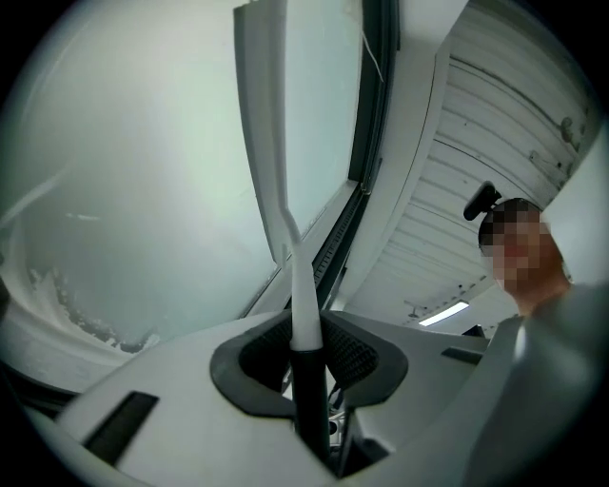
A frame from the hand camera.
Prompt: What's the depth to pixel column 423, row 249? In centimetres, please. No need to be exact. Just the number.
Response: 164

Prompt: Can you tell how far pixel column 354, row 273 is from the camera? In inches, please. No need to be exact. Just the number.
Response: 96

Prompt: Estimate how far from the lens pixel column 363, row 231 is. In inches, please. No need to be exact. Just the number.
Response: 69

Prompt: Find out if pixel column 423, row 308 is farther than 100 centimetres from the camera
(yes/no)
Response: Yes

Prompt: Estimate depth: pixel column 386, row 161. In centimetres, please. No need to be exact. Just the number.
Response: 111

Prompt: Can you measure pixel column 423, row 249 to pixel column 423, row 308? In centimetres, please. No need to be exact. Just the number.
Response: 174

